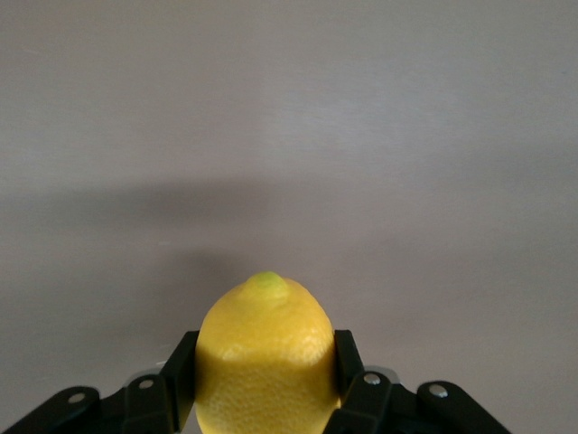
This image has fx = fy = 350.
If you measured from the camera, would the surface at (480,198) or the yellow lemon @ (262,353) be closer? The yellow lemon @ (262,353) is nearer.
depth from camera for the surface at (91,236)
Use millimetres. Roughly 253mm from the viewpoint.
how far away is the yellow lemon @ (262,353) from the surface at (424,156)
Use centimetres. ~18.9cm
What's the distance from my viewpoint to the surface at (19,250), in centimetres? The camera is 25.2cm from the surface at (19,250).
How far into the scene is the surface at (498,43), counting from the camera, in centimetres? 23.9cm from the camera.
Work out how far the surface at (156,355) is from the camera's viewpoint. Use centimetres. Close to 27.1cm.
